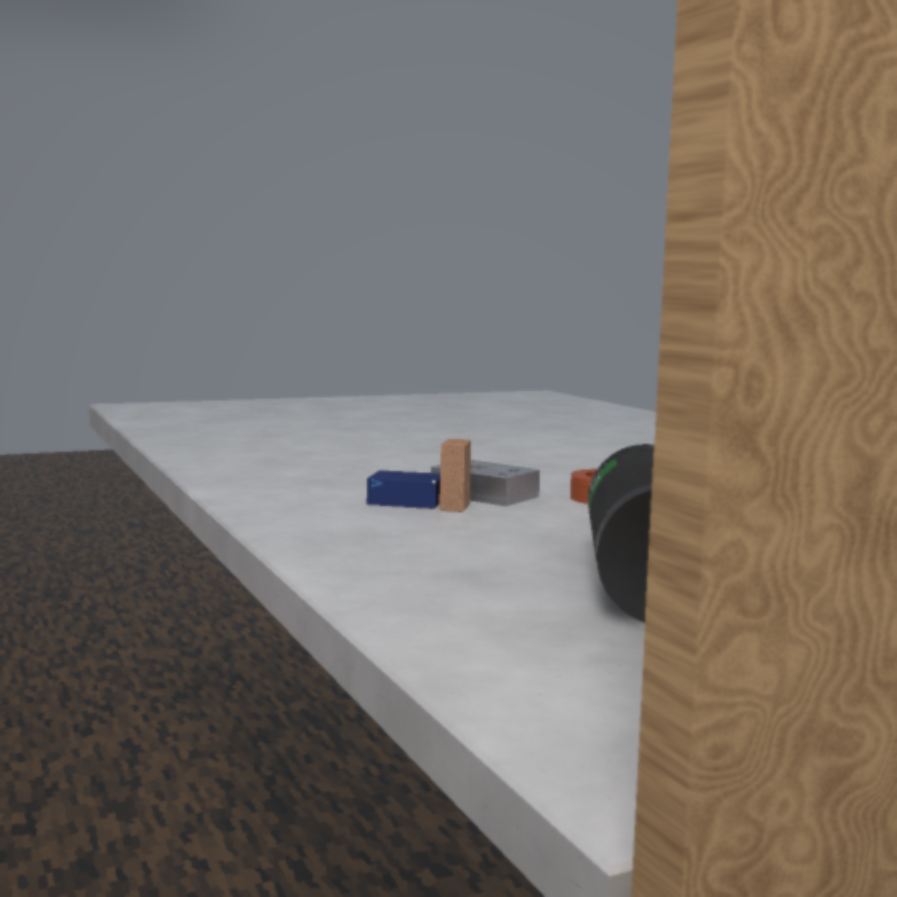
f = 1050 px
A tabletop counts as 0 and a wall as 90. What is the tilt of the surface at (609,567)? about 90 degrees
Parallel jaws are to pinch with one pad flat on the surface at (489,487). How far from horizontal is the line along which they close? about 0 degrees
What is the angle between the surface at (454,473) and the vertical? about 0 degrees
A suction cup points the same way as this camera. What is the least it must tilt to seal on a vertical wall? about 9 degrees
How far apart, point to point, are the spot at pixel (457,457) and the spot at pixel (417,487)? about 39 mm
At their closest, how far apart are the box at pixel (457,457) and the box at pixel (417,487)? about 4 mm
